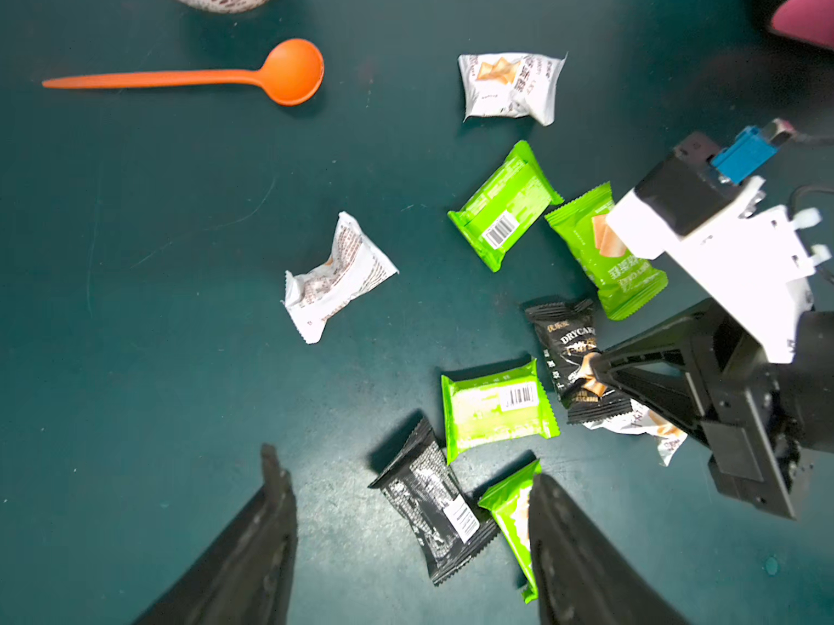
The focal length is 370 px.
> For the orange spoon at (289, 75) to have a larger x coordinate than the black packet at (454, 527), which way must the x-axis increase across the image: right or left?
Left
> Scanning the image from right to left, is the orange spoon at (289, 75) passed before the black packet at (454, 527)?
No
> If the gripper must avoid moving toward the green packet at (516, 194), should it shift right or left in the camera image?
Left
